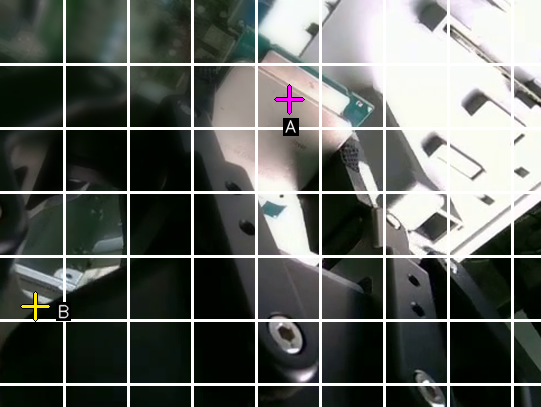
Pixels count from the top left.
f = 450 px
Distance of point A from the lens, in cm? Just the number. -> 14.6
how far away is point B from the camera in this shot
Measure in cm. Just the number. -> 6.6
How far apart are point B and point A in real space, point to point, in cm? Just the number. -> 10.4
